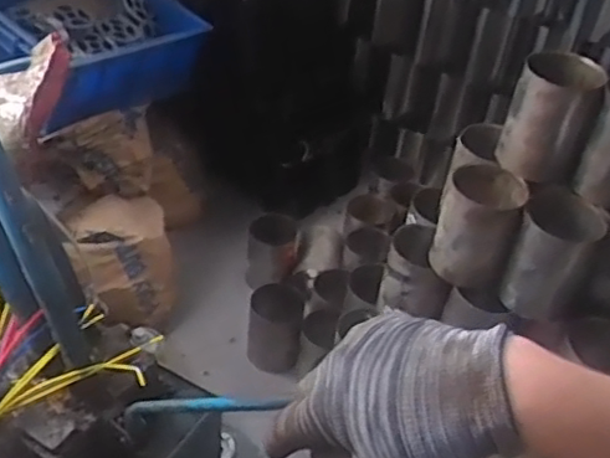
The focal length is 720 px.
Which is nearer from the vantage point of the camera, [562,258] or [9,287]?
[9,287]

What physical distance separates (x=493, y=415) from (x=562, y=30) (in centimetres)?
119.3

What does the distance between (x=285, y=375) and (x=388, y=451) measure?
0.88 meters

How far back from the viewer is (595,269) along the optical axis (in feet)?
2.67

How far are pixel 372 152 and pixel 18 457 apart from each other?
3.543ft

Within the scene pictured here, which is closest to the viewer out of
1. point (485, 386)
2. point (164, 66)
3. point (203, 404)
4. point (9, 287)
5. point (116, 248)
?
point (485, 386)

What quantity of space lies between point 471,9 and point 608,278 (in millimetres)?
773

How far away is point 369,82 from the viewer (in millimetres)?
1605

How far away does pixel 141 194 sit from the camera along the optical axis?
1.25 metres

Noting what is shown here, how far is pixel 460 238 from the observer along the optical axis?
0.87 meters

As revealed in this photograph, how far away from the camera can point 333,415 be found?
39.1 cm

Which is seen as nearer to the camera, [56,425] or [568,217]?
[56,425]

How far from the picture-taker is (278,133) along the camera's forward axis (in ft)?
4.65

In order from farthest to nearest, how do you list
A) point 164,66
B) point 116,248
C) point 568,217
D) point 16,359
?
point 164,66, point 116,248, point 568,217, point 16,359

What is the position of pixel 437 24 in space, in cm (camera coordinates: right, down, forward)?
(27.6, -42.5, 148.6)

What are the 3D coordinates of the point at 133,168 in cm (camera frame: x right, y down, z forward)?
(-30.0, -10.7, 126.9)

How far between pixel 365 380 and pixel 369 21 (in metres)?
1.27

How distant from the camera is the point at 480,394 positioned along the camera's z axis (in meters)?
0.36

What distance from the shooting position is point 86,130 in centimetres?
121.6

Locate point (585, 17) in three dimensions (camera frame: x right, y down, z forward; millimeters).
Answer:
(534, -402, 1358)

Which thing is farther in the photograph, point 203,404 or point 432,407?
point 203,404

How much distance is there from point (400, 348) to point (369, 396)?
32 millimetres

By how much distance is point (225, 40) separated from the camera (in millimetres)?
1357
